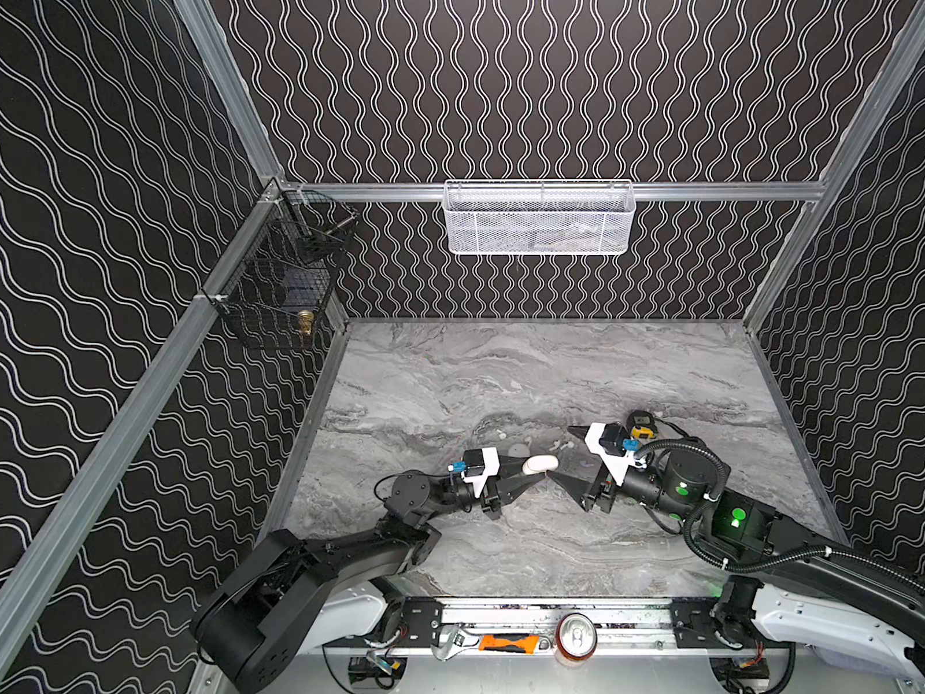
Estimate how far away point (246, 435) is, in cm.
86.0
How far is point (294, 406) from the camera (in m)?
1.036
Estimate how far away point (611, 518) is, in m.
0.883
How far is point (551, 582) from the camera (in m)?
0.806
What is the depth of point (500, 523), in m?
0.877
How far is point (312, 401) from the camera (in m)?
1.121
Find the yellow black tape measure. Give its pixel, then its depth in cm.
(642, 424), 99.7 cm
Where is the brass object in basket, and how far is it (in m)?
(304, 316), 0.839 m
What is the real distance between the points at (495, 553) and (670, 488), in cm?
44.2
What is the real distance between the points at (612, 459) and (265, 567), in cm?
40.7
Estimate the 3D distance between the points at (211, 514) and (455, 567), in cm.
44.2
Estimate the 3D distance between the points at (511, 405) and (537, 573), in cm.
38.4
